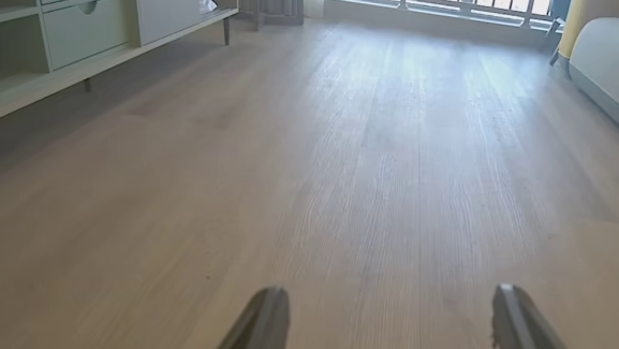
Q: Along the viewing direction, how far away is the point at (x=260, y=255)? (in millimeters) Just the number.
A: 1051
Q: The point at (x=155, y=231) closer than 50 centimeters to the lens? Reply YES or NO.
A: NO
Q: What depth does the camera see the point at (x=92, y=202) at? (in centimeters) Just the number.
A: 123
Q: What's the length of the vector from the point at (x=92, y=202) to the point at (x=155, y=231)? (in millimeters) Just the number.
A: 195
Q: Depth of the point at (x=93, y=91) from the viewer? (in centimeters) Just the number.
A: 190
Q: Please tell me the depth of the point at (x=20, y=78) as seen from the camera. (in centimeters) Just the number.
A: 135
